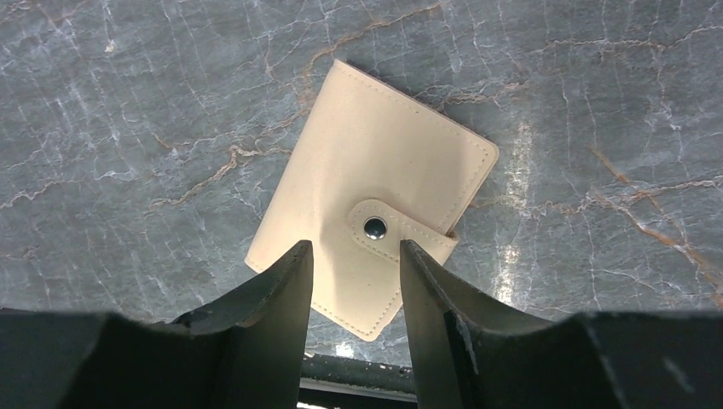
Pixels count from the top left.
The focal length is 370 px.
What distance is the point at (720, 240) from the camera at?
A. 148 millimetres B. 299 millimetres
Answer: A.
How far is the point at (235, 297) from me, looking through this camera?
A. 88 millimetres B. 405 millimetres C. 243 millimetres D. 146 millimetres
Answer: A.
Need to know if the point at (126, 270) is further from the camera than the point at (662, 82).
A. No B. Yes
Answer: B.
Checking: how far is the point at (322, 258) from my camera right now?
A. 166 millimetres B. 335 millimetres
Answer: A.
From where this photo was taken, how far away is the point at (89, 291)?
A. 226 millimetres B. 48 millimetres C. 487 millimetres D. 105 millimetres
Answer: A.
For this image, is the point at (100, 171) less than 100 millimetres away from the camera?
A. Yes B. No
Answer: B.
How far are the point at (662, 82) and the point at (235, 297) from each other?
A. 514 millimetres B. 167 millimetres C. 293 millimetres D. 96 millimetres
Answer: B.
